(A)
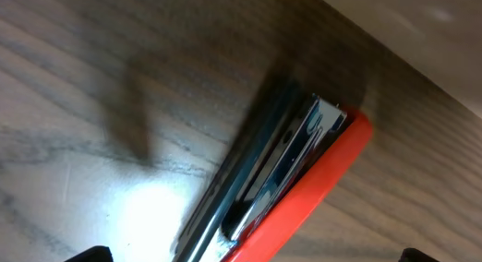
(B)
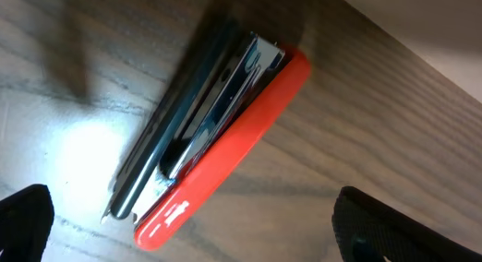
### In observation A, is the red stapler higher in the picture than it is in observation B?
no

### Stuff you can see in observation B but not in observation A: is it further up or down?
down

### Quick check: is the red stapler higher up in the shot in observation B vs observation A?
yes

